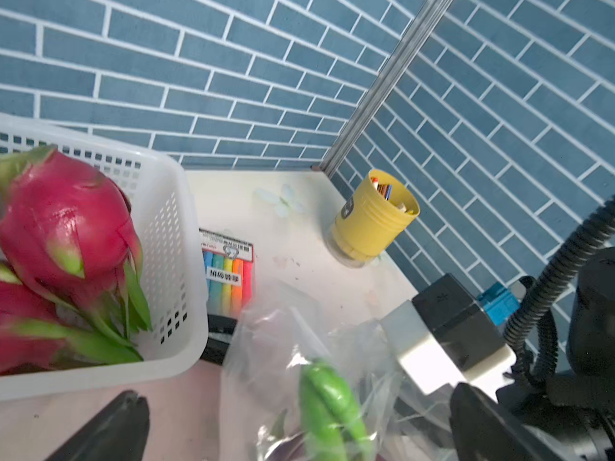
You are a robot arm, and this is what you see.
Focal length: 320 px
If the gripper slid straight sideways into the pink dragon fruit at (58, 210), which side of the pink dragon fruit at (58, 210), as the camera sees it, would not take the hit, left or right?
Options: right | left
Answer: left
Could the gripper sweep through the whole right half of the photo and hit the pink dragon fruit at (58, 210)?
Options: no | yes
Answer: no
